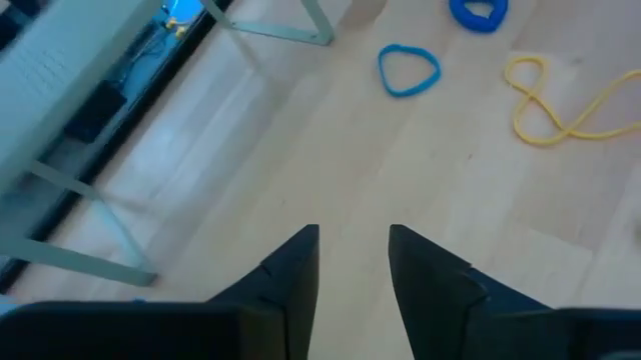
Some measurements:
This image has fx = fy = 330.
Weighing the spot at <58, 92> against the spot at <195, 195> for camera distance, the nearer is the spot at <58, 92>.
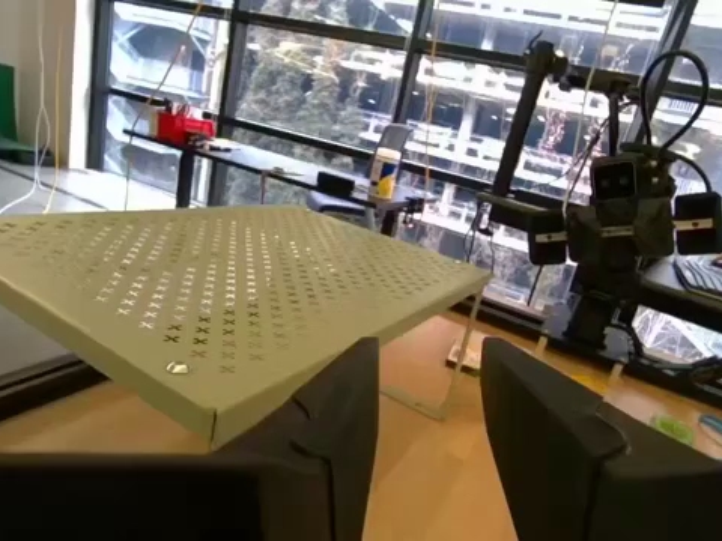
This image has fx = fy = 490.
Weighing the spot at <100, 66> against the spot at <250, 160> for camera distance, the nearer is the spot at <250, 160>.
